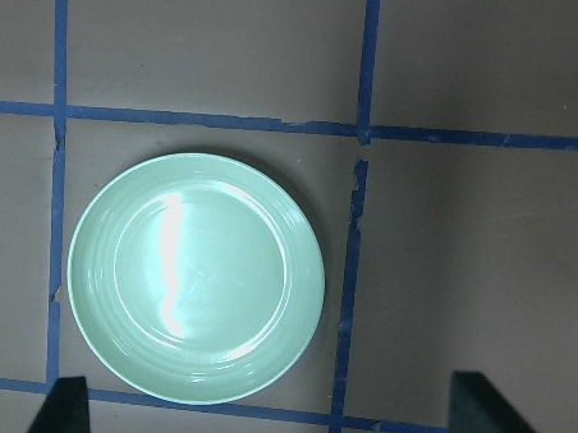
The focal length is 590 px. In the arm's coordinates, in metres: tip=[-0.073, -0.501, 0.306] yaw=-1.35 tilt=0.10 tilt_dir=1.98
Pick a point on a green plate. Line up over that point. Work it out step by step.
Green plate: at (197, 276)
Going straight down, the gripper lands at: (274, 200)
Gap right in the picture ≈ -0.062 m
Gap up in the picture ≈ -0.064 m
Picture right, in the arm's axes = (cos(yaw), sin(yaw)) = (cos(-1.35), sin(-1.35)) = (0.219, -0.976)
Picture up, in the arm's axes = (-sin(yaw), cos(yaw)) = (0.976, 0.219)
Move = gap right × picture right + gap up × picture up = -0.062 × (0.219, -0.976) + (-0.064) × (0.976, 0.219) = (-0.076, 0.046) m
Target = tip + move = (-0.073, -0.501) + (-0.076, 0.046) = (-0.149, -0.455) m
Length of the move = √((-0.076)² + 0.046²) = 0.089 m
Lined up before moving (within 0.02 m)? 0.089 ≥ 0.02, so no
